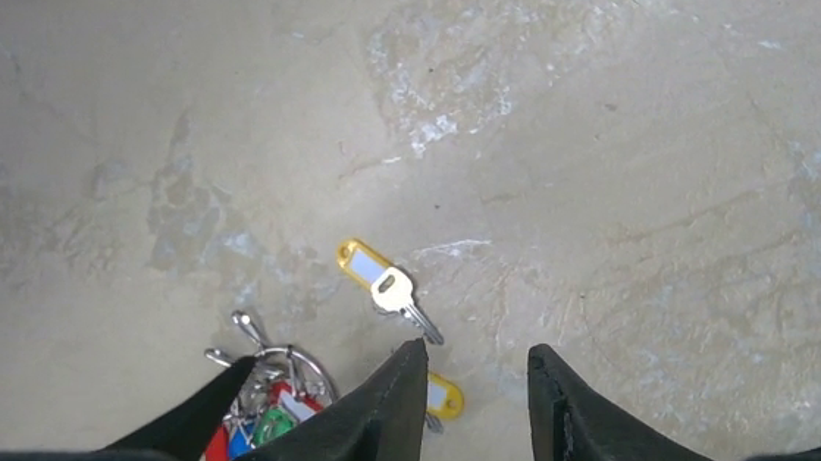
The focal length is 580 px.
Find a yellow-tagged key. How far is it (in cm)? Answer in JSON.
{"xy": [445, 398], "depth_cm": 33.9}
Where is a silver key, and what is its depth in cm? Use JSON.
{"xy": [392, 291], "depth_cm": 34.3}
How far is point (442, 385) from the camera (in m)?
0.338
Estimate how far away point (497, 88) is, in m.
0.300
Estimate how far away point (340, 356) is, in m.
0.367
